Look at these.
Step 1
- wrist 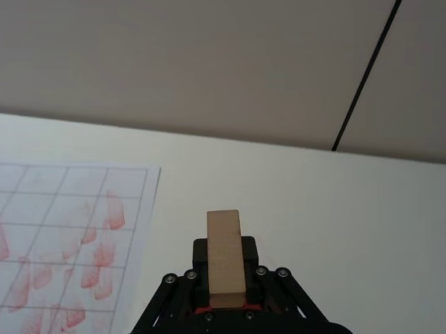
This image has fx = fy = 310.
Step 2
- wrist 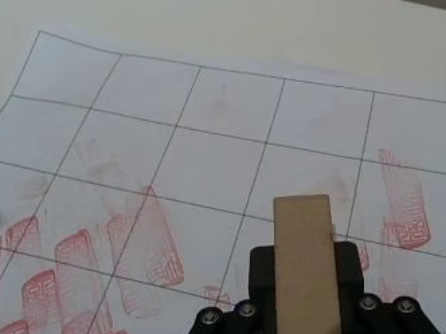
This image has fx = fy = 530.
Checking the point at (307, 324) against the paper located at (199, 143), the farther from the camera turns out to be the paper located at (199, 143).
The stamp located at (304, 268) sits 15.6 centimetres from the camera.
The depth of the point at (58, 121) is 22.3 centimetres.
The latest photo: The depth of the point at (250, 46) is 22.5 centimetres.
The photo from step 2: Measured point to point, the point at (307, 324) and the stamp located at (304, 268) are 1.5 centimetres apart.
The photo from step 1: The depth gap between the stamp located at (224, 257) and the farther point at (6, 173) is 12.6 centimetres.
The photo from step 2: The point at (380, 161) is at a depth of 19.3 centimetres.
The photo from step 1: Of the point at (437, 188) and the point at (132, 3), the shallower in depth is the point at (132, 3).
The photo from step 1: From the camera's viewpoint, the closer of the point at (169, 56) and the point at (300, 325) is the point at (300, 325).
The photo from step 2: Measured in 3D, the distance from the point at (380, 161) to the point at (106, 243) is 10.4 centimetres.
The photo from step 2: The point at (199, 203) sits 19.7 centimetres from the camera.
